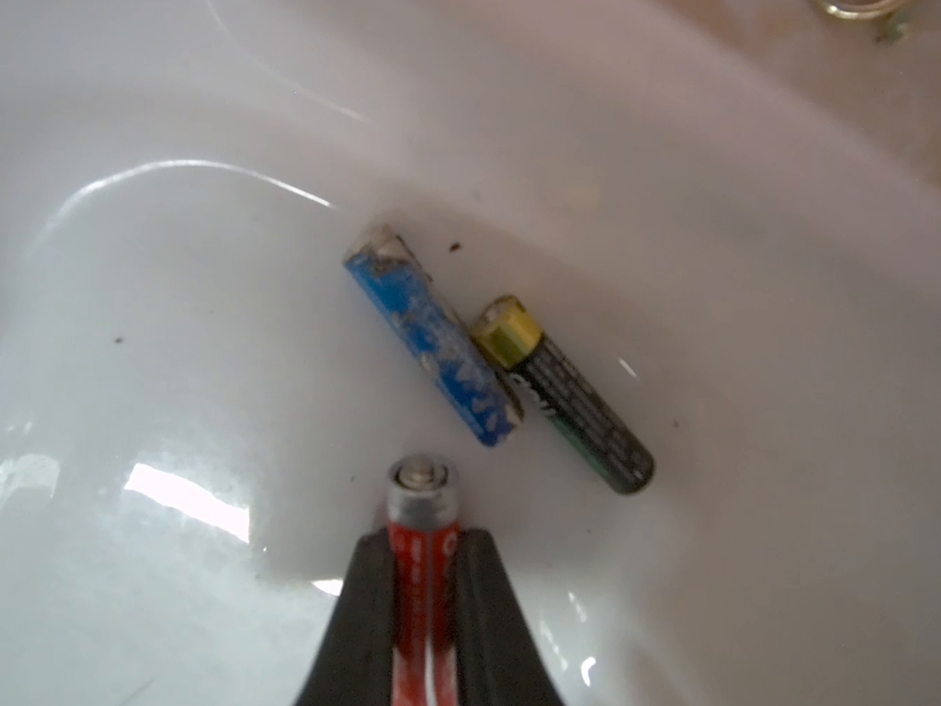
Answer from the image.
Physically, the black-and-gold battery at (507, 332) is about 5 cm in length.
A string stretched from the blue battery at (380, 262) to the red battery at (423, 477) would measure 4 cm.
